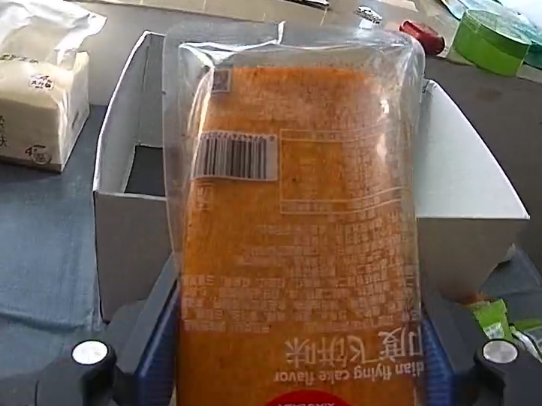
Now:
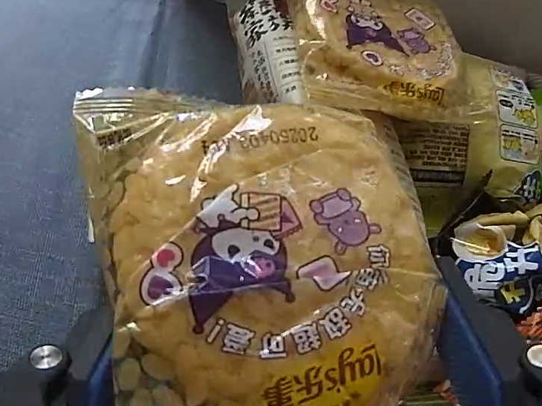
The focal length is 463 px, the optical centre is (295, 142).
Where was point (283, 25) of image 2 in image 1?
hidden
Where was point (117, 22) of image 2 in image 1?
hidden
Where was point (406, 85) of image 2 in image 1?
out of view
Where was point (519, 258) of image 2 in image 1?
out of view
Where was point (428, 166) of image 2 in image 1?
out of view
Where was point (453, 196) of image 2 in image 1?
out of view
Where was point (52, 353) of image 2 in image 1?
on the gripper
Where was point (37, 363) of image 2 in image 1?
on the gripper
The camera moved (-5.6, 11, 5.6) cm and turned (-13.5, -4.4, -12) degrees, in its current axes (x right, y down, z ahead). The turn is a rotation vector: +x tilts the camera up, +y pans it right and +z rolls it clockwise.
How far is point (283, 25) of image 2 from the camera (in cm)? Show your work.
In image 1: hidden, so can't triangulate
Depth ≈ 18.6 cm
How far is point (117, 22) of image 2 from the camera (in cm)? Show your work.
In image 1: hidden, so can't triangulate
Depth ≈ 21.1 cm
